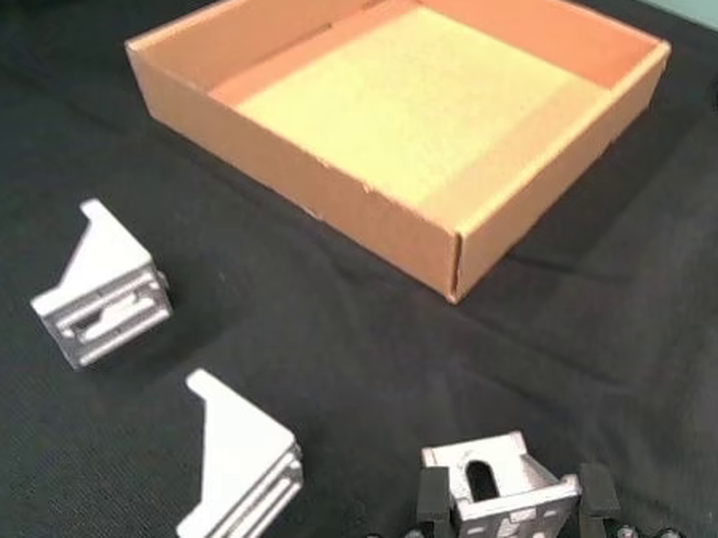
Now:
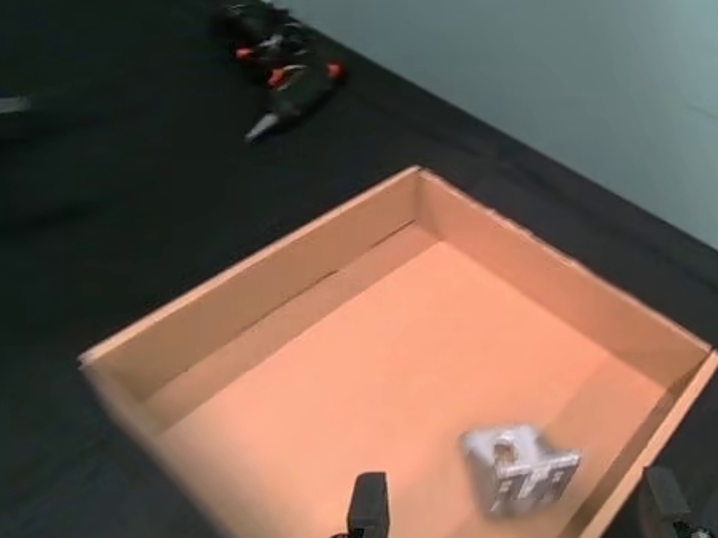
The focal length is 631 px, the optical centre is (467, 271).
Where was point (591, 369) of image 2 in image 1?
[561, 85]
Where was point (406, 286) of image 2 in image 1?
[394, 35]
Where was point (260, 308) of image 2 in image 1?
[269, 46]
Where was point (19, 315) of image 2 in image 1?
[56, 61]
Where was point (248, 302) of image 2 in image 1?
[257, 35]
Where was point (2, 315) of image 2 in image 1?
[40, 61]
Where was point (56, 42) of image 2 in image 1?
out of view
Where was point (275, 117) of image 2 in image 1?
out of view
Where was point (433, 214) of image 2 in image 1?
out of view
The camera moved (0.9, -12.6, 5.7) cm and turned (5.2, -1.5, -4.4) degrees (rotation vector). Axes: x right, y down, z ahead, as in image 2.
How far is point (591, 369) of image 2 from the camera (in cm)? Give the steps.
Same point in image 1: (561, 85)
Lens distortion: small
With the camera's turn undone = (561, 85) rotated by (-5.2, 1.5, 4.4) degrees = (587, 153)
Parallax in y = 153 - 369 = -216 px
Pixels from centre = 153 - 271 = -118 px
Depth = (focal length · move down - pixels from centre · move ahead) / parallax = (631 · (-12.6) - (-118) · 5.7) / (-216) = (-7950.6 - (-672.6)) / (-216) = -7278 / (-216) = 33.7 cm
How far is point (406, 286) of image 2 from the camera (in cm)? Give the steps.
Same point in image 1: (394, 35)
Lens distortion: small
With the camera's turn undone = (394, 35) rotated by (-5.2, 1.5, 4.4) degrees = (428, 95)
Parallax in y = 95 - 286 = -191 px
Pixels from centre = 95 - 271 = -176 px
Depth = (focal length · move down - pixels from centre · move ahead) / parallax = (631 · (-12.6) - (-176) · 5.7) / (-191) = (-7950.6 - (-1003.2)) / (-191) = -6947.4 / (-191) = 36.4 cm
